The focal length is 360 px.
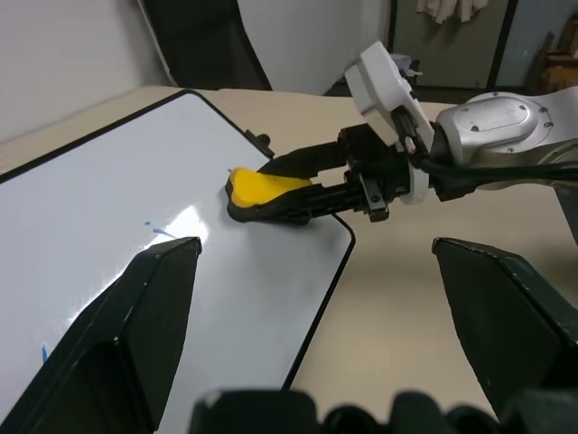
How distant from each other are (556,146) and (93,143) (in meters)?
0.29

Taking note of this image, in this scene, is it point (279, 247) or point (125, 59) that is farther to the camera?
point (125, 59)

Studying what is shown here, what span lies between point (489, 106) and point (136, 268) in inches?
9.52

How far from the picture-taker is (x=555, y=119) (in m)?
0.22

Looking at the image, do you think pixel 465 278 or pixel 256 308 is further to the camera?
pixel 256 308

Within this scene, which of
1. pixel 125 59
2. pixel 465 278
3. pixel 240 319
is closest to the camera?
pixel 465 278

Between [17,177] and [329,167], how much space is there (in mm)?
199

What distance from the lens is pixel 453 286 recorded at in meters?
0.09

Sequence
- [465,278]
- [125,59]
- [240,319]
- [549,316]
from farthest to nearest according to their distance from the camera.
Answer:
[125,59] > [240,319] > [465,278] > [549,316]

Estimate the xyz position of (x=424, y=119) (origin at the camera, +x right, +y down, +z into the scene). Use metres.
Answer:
(0.077, -0.056, 0.200)

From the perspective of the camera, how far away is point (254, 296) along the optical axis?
0.768ft

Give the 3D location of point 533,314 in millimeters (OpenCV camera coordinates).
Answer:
(45, 17, 64)

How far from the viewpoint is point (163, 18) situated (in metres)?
0.80

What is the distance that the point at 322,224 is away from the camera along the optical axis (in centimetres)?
30.4

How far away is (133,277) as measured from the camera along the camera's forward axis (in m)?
0.07

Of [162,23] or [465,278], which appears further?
[162,23]

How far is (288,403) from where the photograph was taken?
0.160ft

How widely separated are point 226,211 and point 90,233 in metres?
0.09

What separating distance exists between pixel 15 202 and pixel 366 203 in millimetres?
205

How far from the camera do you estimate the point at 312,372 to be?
0.755ft

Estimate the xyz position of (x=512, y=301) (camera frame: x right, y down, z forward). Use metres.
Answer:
(0.044, 0.016, 0.069)

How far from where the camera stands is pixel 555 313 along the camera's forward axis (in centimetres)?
6.2

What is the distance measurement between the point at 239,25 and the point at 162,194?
0.94 m
